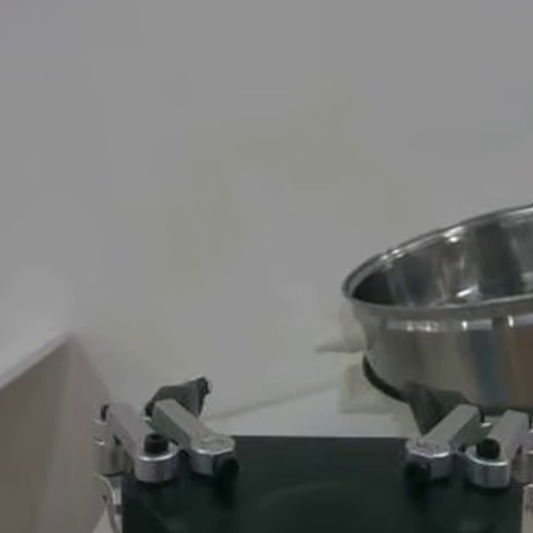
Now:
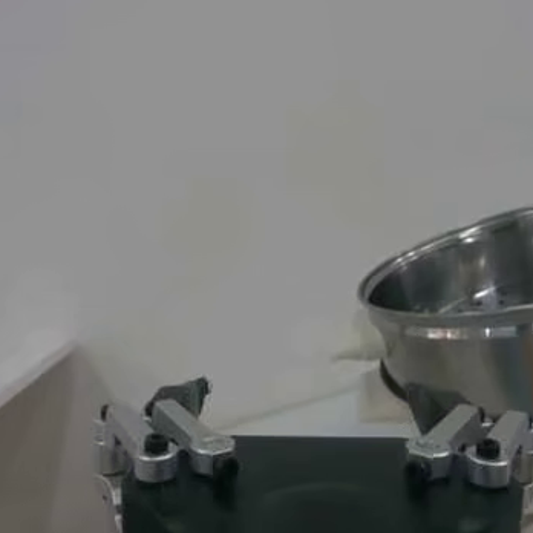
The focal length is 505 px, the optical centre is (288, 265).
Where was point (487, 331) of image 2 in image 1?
[464, 324]
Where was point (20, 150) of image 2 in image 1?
[18, 143]
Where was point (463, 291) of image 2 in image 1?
[446, 289]
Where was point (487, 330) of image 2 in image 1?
[464, 323]
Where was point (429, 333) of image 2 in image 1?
[408, 326]
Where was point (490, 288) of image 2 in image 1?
[474, 287]
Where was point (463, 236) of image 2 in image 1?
[447, 235]
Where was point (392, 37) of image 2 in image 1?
[386, 39]
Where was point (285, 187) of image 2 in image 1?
[279, 184]
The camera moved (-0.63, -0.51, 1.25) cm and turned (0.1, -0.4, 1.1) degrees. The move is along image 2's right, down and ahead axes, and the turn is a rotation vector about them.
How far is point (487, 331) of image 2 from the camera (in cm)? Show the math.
In image 1: (464, 324)
Lens distortion: small
With the camera's turn undone = (464, 324) rotated by (-0.1, 0.4, -1.1) degrees = (469, 322)
Parallax in x = 469 − 487 = -18 px
Pixels from centre = 469 − 288 = 181 px
Depth = (focal length × move right − pixels from centre × move ahead) ÷ parallax = (505 × (-0.63) − 181 × 1.25) ÷ (-18) = (-318.15 − 226.25) ÷ (-18) = -544.4 ÷ (-18) = 30.2 cm
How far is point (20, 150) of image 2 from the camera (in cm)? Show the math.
In image 1: (18, 143)
Lens distortion: small
With the camera's turn undone = (18, 143) rotated by (-0.1, 0.4, -1.1) degrees = (20, 150)
Parallax in x = 20 − 20 = 0 px, too small to triangulate
Depth ≈ 70.3 cm
